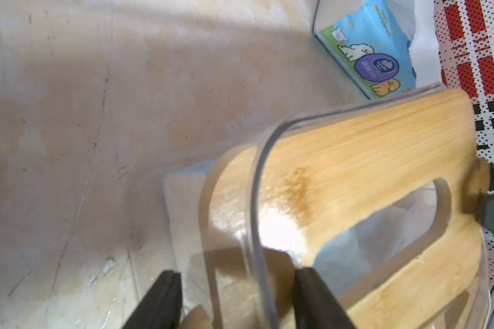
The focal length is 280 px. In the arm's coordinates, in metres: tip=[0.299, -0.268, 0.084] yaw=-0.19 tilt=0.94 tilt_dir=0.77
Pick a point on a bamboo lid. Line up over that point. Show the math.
Bamboo lid: at (369, 149)
Where the gripper would land: (235, 286)
Offset right in the image ≈ 0.050 m
Offset up in the image ≈ 0.046 m
Image right, in the arm's axes = (cos(yaw), sin(yaw)) = (cos(-0.19), sin(-0.19)) = (0.982, -0.189)
Image up, in the arm's axes = (-sin(yaw), cos(yaw)) = (0.189, 0.982)
Move = offset right × image right + offset up × image up = 0.050 × (0.982, -0.189) + 0.046 × (0.189, 0.982) = (0.058, 0.036) m
Goal = tip + move = (0.299, -0.268) + (0.058, 0.036) = (0.357, -0.232) m
Distance to move = √(0.058² + 0.036²) = 0.068 m
Lined up before moving (within 0.02 m)? 0.068 ≥ 0.02, so no
